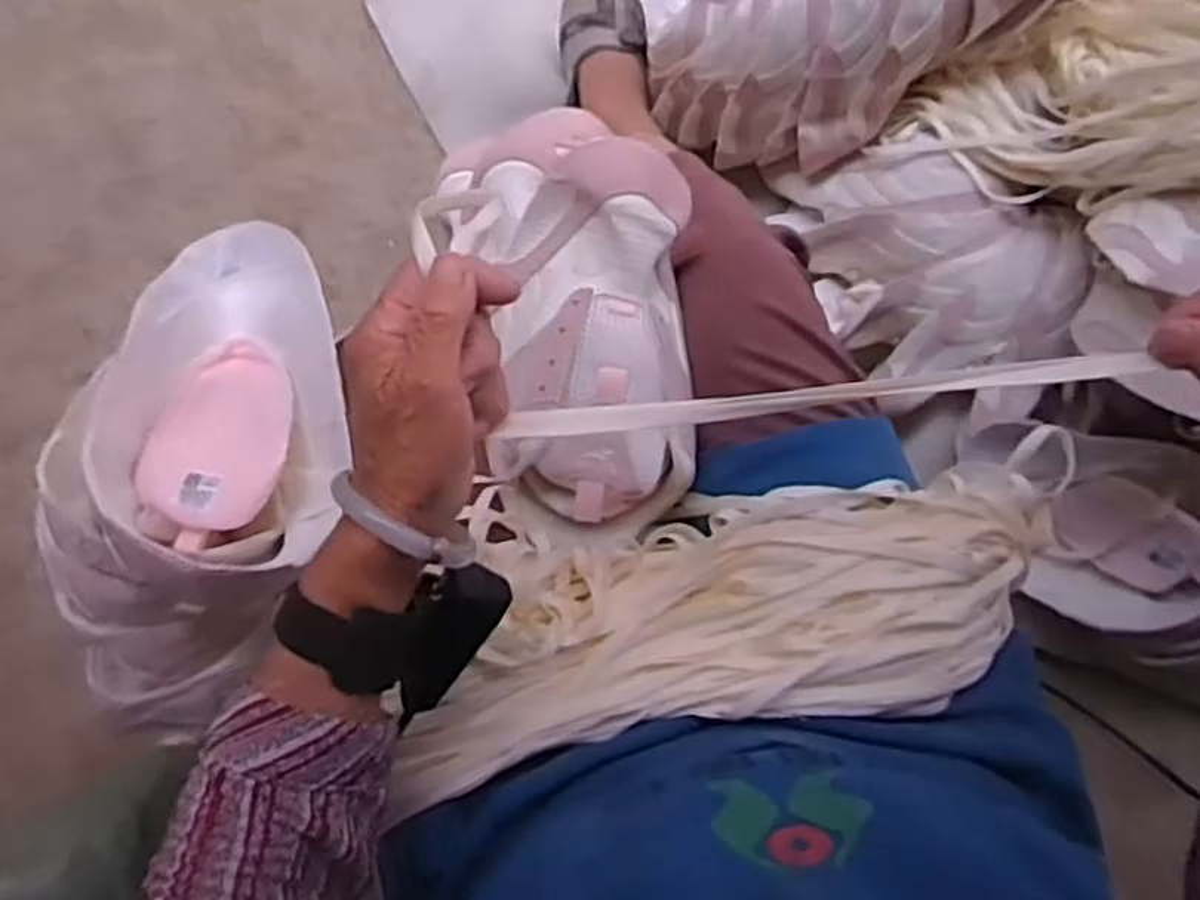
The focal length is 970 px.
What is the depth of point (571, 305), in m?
0.530
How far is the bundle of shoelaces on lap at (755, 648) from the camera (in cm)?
54.4
